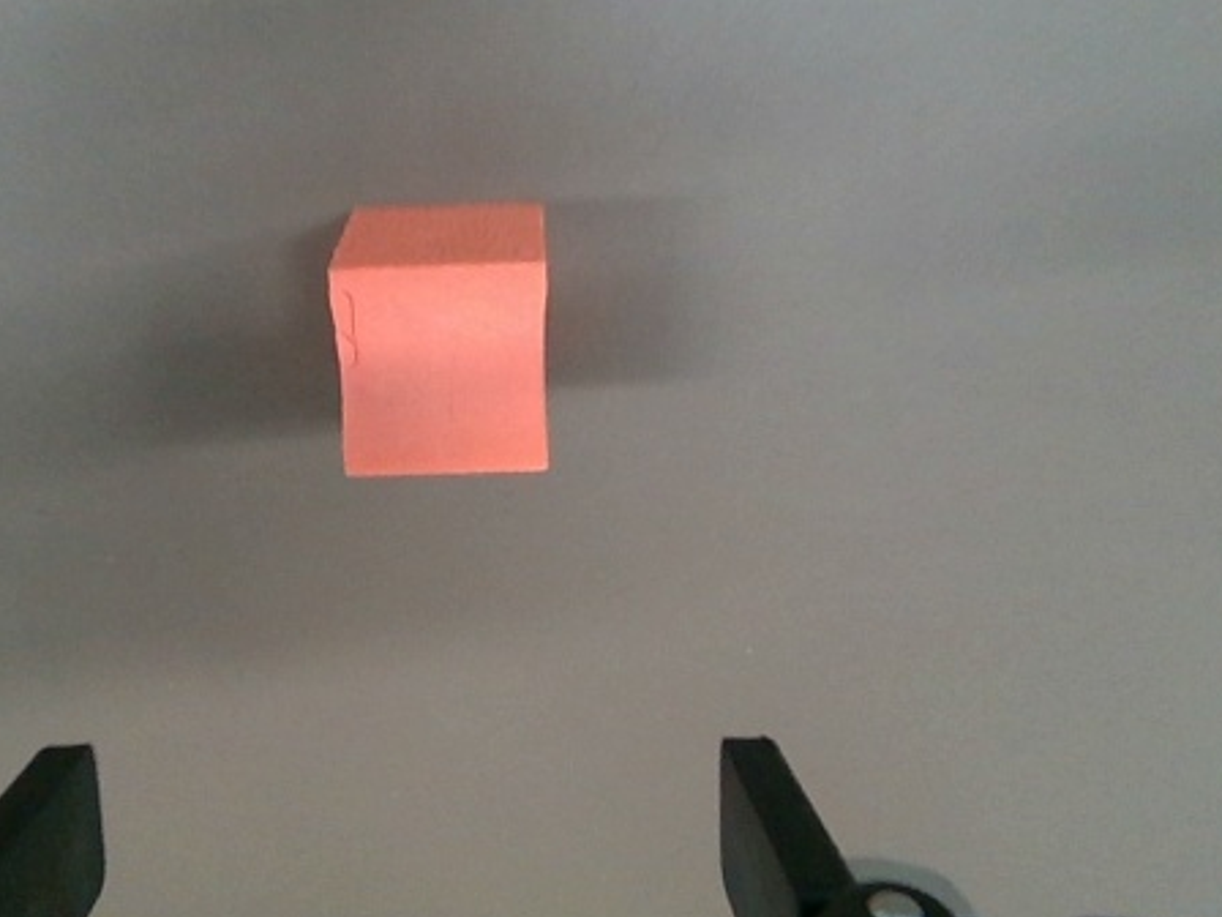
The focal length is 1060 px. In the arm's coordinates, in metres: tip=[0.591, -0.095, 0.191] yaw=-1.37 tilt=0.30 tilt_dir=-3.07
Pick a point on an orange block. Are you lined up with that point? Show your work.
Orange block: at (435, 285)
Going straight down, the gripper lands at: (457, 370)
Error right in the picture ≈ -0.006 m
Error up in the picture ≈ 0.025 m
Picture right, in the arm's axes = (cos(yaw), sin(yaw)) = (cos(-1.37), sin(-1.37)) = (0.199, -0.980)
Picture up, in the arm's axes = (-sin(yaw), cos(yaw)) = (0.980, 0.199)
Move = error right × picture right + error up × picture up = -0.006 × (0.199, -0.980) + 0.025 × (0.980, 0.199) = (0.023, 0.011) m
Target = tip + move = (0.591, -0.095) + (0.023, 0.011) = (0.614, -0.084) m
Distance to move = √(0.023² + 0.011²) = 0.025 m
Lined up (within 0.02 m)? 0.025 ≥ 0.02, so no
